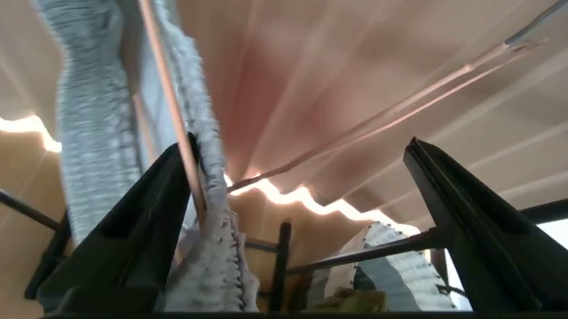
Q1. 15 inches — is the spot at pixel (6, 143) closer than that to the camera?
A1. No.

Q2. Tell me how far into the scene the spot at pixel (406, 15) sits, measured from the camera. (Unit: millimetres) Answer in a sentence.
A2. Seen from the camera, the spot at pixel (406, 15) lies at a depth of 482 millimetres.

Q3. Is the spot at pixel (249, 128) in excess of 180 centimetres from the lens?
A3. No.

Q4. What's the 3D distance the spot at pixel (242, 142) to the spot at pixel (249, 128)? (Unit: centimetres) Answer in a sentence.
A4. In the real scene, the spot at pixel (242, 142) and the spot at pixel (249, 128) are separated by 8.4 centimetres, point to point.

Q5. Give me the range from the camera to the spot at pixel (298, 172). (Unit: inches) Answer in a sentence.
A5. The range from the camera to the spot at pixel (298, 172) is 42.1 inches.

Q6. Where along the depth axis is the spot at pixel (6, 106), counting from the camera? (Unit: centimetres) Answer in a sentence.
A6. Looking through the camera, the spot at pixel (6, 106) is about 77.0 centimetres away.

